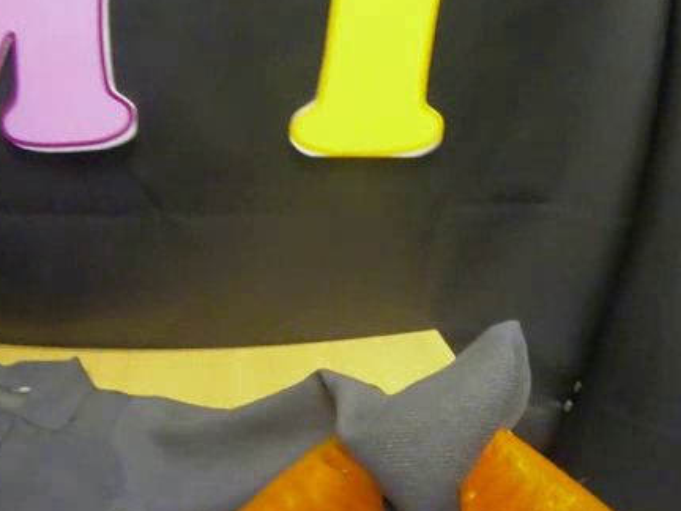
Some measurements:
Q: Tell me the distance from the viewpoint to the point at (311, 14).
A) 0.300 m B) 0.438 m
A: B) 0.438 m
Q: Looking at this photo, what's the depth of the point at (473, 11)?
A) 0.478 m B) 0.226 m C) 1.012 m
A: A) 0.478 m
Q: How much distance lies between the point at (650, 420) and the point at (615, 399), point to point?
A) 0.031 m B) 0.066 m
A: B) 0.066 m
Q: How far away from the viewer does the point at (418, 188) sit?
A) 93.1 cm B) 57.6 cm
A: B) 57.6 cm
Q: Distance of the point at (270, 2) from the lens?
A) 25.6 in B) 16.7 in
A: B) 16.7 in
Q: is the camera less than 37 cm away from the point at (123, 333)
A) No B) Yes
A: A) No
